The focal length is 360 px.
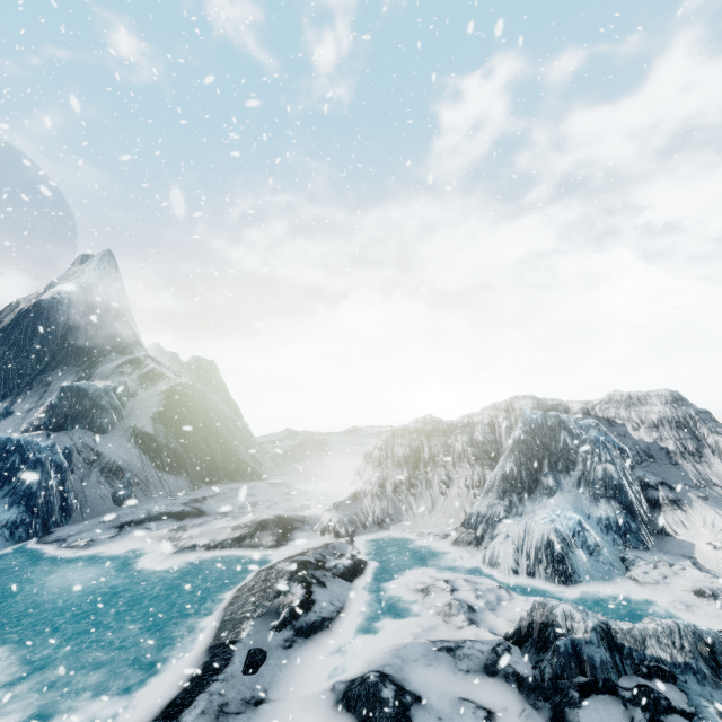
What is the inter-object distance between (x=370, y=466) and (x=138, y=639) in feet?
42.9

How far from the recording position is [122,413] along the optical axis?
3350 centimetres

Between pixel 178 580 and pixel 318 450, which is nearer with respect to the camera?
pixel 178 580

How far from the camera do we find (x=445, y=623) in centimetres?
919

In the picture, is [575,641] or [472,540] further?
[472,540]

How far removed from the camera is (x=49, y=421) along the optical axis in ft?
96.1

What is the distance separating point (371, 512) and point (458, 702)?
11.7m

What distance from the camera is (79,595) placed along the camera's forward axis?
43.8ft

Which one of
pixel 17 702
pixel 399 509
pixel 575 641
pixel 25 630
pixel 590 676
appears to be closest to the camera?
pixel 590 676

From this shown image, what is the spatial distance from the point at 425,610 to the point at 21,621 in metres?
13.0

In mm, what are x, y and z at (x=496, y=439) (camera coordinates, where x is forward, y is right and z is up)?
(21344, 8037, -4636)

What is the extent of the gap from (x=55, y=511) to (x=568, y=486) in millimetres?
29113

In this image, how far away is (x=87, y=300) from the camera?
49750 millimetres

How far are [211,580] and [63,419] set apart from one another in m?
25.5

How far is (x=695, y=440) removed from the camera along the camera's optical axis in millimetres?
16516

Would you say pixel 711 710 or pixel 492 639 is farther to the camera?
pixel 492 639

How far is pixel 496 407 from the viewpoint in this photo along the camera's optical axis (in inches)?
917

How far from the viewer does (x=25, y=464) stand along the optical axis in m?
23.4

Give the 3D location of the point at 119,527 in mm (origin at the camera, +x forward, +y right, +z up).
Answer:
(20328, -13626, -9370)

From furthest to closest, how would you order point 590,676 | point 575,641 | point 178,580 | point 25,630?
point 178,580 → point 25,630 → point 575,641 → point 590,676

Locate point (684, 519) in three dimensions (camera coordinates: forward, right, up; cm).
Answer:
(1342, 1202, -589)

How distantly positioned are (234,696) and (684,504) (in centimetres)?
1650

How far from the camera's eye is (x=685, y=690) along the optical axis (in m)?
5.94
